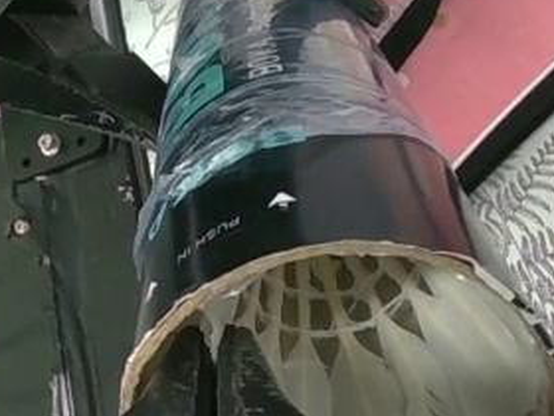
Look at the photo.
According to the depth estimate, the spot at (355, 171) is 13.7 cm from the camera.
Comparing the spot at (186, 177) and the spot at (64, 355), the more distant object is the spot at (64, 355).
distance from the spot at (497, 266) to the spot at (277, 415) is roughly 4.7 cm
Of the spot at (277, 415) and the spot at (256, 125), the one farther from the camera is the spot at (256, 125).
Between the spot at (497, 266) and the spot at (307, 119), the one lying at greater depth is the spot at (307, 119).
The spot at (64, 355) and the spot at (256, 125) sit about 36.8 cm from each other.
